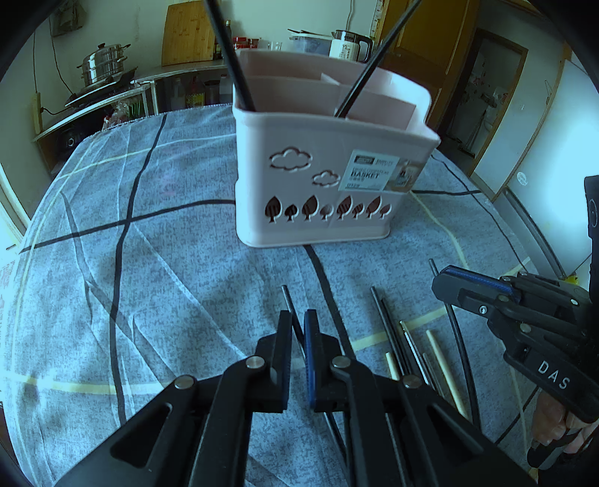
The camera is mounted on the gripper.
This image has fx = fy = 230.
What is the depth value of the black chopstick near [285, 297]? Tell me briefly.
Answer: About 0.159 m.
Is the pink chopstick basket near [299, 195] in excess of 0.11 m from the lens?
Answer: yes
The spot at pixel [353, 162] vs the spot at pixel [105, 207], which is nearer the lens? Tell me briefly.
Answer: The spot at pixel [353, 162], I think.
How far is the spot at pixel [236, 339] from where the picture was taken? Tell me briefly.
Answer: Roughly 0.138 m.
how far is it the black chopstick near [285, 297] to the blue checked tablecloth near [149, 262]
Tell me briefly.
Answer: 0.113 m or so.
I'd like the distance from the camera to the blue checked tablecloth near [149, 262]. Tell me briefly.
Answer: About 0.158 m.
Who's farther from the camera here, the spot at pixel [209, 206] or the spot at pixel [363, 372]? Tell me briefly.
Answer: Probably the spot at pixel [209, 206].
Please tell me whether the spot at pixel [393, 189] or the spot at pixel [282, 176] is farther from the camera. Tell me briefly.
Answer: The spot at pixel [393, 189].
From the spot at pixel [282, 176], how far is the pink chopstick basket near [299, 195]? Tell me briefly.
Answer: Around 0.021 m, point to point.
